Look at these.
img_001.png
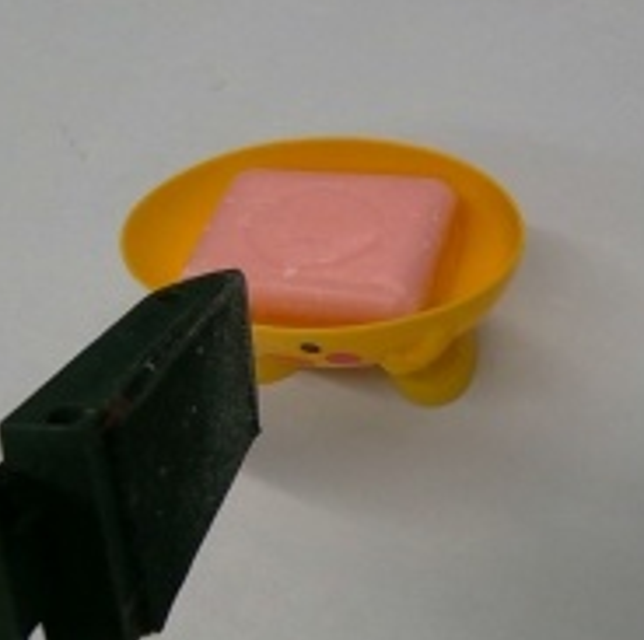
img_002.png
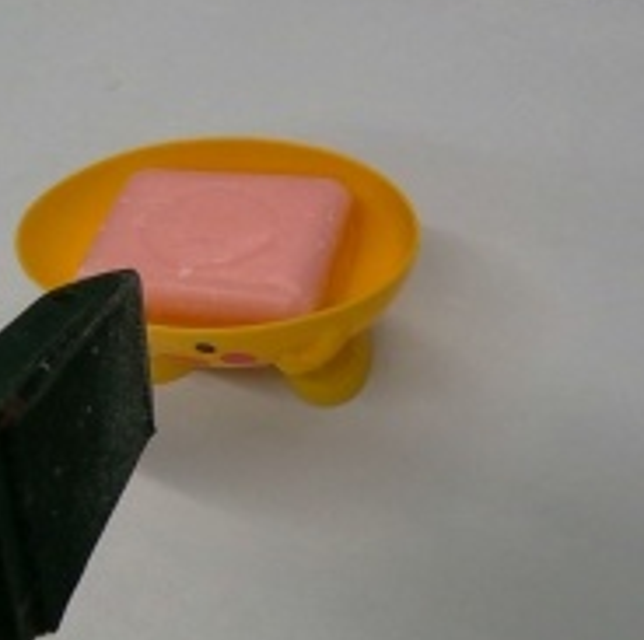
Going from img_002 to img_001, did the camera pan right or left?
Left.

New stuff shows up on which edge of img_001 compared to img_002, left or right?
Left.

